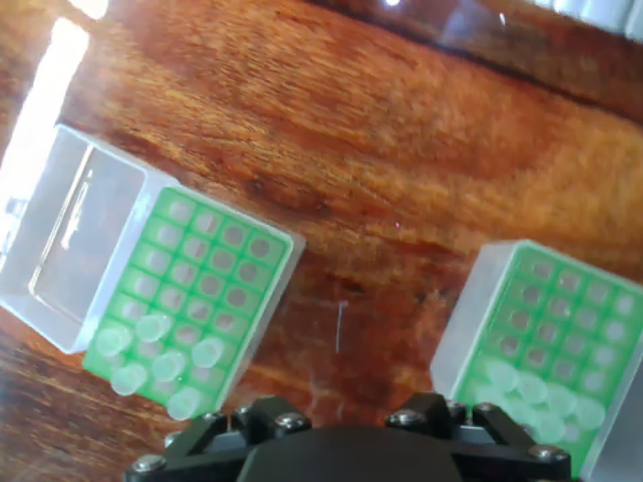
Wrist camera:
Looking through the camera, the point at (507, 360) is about 0.356m away.
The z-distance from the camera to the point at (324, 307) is 0.497m.
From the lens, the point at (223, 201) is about 0.500m away.
